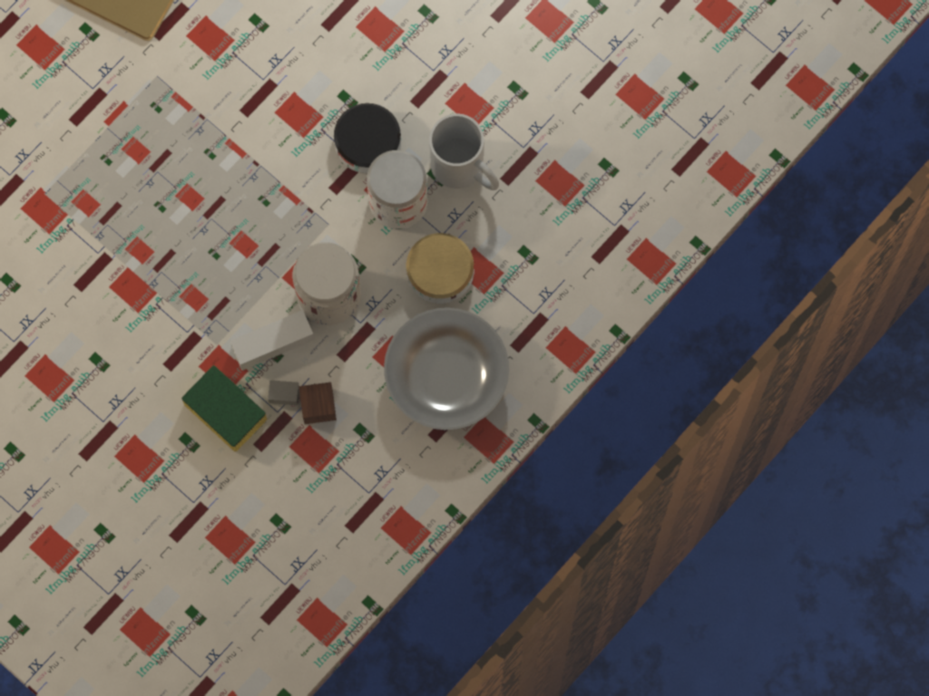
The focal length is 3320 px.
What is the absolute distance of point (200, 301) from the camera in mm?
4184

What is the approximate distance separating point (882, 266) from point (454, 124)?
0.561 metres

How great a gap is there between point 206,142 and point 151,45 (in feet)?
0.487

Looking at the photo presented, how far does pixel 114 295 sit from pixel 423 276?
0.391 metres

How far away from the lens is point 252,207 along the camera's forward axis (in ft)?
13.815

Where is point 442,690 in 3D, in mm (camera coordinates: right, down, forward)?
(-33, 502, 4874)

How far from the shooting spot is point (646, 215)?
13.804 feet

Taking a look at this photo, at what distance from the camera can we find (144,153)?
422.8 centimetres

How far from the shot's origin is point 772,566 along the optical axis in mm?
4914

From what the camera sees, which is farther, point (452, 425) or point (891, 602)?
point (891, 602)

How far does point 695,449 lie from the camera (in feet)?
12.430

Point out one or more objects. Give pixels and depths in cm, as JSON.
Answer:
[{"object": "can", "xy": [366, 135], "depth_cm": 419.6}, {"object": "bowl", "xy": [446, 368], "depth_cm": 415.9}]

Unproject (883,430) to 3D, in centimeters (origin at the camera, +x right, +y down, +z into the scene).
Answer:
(62.5, 12.4, 496.0)

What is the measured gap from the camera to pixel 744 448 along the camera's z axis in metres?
4.356

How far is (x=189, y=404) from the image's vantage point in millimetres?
4115

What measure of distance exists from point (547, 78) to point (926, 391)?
1.018m

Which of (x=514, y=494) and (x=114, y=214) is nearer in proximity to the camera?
(x=114, y=214)
